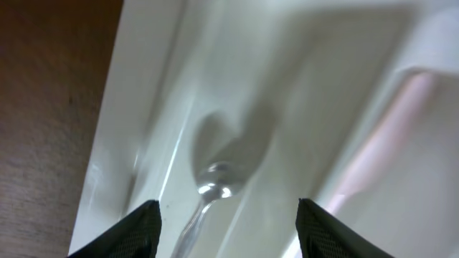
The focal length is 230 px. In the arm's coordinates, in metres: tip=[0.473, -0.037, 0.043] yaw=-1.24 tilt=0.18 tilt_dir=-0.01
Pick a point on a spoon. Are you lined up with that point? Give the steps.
Spoon: pixel (220, 181)
Going straight down, the gripper lands at: (223, 163)
Gap right in the picture ≈ -0.002 m
Gap up in the picture ≈ -0.012 m
Picture right, in the arm's axes = (cos(yaw), sin(yaw)) = (cos(-1.24), sin(-1.24)) = (0.325, -0.946)
Picture up, in the arm's axes = (-sin(yaw), cos(yaw)) = (0.946, 0.325)
Move = gap right · picture right + gap up · picture up = -0.002 · (0.325, -0.946) + (-0.012) · (0.946, 0.325) = (-0.012, -0.002) m
Target = tip + move = (0.473, -0.037) + (-0.012, -0.002) = (0.461, -0.039) m
Distance to move = √((-0.012)² + (-0.002)²) = 0.012 m
Lined up (within 0.02 m)? 0.012 < 0.02, so yes
